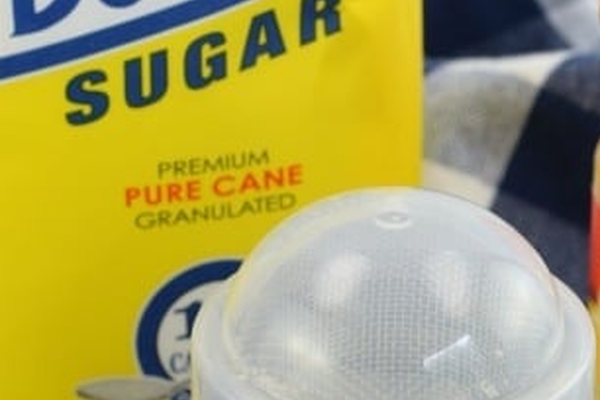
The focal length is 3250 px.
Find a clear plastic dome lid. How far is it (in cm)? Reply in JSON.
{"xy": [393, 357], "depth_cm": 58.2}
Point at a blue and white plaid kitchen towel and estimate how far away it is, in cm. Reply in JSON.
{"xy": [514, 61], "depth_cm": 79.7}
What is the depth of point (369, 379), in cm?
58.1
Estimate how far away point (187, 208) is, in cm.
69.7
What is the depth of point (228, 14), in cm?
68.0
